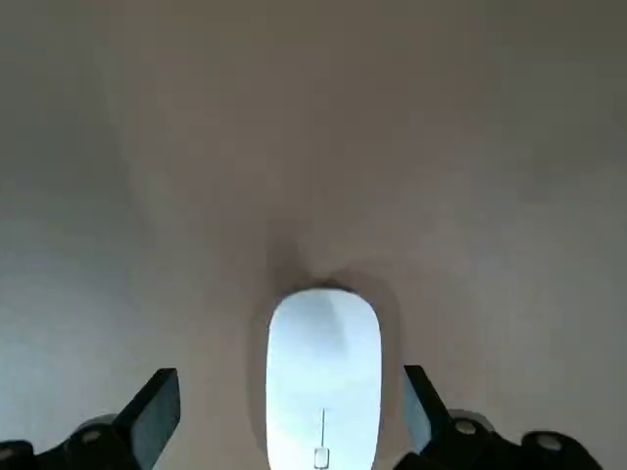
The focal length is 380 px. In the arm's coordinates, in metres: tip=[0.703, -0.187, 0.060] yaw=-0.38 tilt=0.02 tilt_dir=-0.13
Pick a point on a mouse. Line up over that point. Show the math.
Mouse: pixel (323, 366)
Going straight down, the gripper lands at: (296, 339)
Gap right in the picture ≈ 0.013 m
Gap up in the picture ≈ -0.014 m
Picture right, in the arm's axes = (cos(yaw), sin(yaw)) = (cos(-0.38), sin(-0.38)) = (0.929, -0.371)
Picture up, in the arm's axes = (-sin(yaw), cos(yaw)) = (0.371, 0.929)
Move = gap right × picture right + gap up × picture up = 0.013 × (0.929, -0.371) + (-0.014) × (0.371, 0.929) = (0.007, -0.018) m
Target = tip + move = (0.703, -0.187) + (0.007, -0.018) = (0.710, -0.205) m
Length of the move = √(0.007² + (-0.018)²) = 0.019 m
Already lined up (within 0.02 m)? 0.019 < 0.02, so yes
